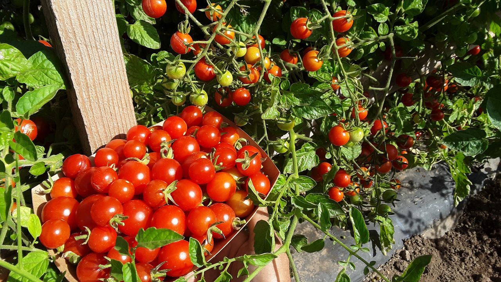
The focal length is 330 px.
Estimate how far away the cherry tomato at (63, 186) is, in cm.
29.2
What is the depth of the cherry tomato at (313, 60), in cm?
35.3
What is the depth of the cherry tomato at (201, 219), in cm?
27.5
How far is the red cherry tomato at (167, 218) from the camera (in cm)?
27.1
